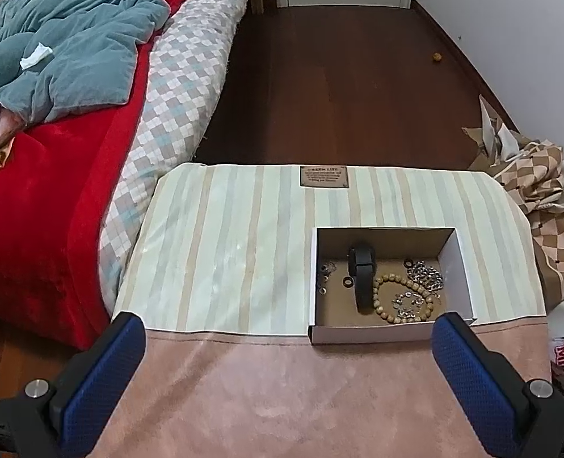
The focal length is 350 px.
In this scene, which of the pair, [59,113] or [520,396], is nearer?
[520,396]

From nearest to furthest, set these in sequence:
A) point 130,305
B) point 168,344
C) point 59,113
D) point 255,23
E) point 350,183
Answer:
point 168,344, point 130,305, point 350,183, point 59,113, point 255,23

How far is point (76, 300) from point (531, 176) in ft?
3.216

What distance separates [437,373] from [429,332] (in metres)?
0.058

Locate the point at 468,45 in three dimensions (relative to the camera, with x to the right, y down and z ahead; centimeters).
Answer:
(92.9, -90.6, 137.3)

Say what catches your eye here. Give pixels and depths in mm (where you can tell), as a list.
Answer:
- wooden bead bracelet (390, 300)
- silver chain (424, 268)
- bed (3, 149): 601 mm
- open white cardboard box (459, 266): 369 mm
- black band (361, 274)

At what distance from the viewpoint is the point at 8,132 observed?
1.954 ft

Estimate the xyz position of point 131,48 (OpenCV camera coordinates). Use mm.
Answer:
(-353, -415, 675)

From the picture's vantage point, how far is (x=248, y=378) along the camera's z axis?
0.375 metres

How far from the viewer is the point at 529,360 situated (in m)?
0.345

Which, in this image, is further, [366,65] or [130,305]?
[366,65]

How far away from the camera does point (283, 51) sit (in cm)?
164.3

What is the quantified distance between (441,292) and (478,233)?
0.121 m

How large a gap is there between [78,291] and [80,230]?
9.6 cm

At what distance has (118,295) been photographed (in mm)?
446

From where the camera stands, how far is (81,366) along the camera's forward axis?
0.258ft

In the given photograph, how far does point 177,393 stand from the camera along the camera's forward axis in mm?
366

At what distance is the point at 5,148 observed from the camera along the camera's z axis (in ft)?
1.961
